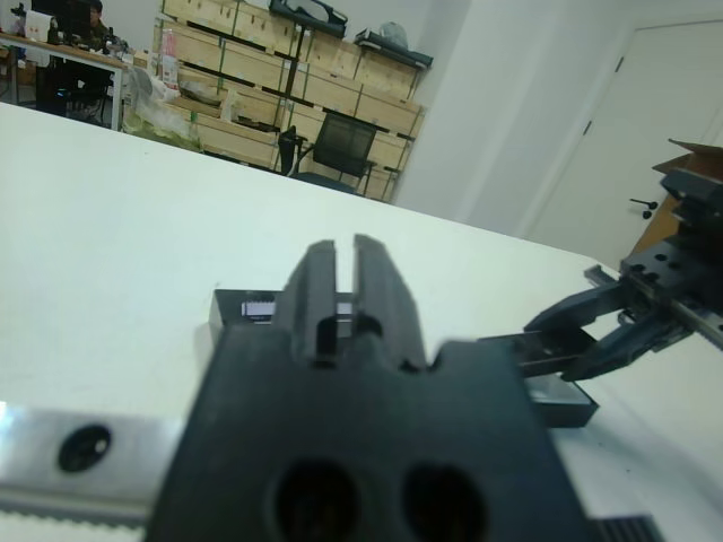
distance from camera to the surface at (479, 73)	2.58 m
distance from camera to the surface at (595, 212)	2.36 m
distance from camera to the surface at (118, 281)	0.23 m
distance from camera to the surface at (234, 220)	0.39 m
distance from camera to the surface at (166, 384)	0.17 m
distance from camera to the surface at (600, 105)	2.54 m
